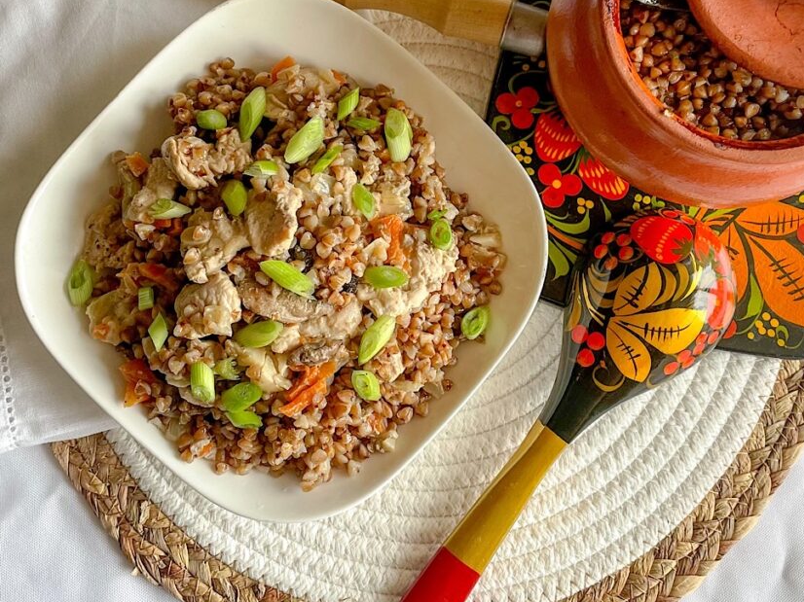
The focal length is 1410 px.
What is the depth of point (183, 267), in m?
0.57
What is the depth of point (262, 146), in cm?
57.6
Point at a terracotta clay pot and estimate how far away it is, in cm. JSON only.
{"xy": [661, 130], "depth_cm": 53.4}
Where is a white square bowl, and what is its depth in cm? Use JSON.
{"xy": [150, 125], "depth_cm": 59.7}
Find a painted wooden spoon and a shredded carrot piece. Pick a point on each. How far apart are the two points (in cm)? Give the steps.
Painted wooden spoon: at (598, 369), depth ≈ 60.9 cm
Shredded carrot piece: at (306, 388), depth ≈ 56.9 cm
Difference in the image plane ≈ 12.1 cm
Depth difference = 60.9 - 56.9 = 4.0 cm
Distance = sqrt(difference in the image plane^2 + depth difference^2) = sqrt(12.1^2 + 4.0^2) = 12.7 cm
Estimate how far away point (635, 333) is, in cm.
60.7
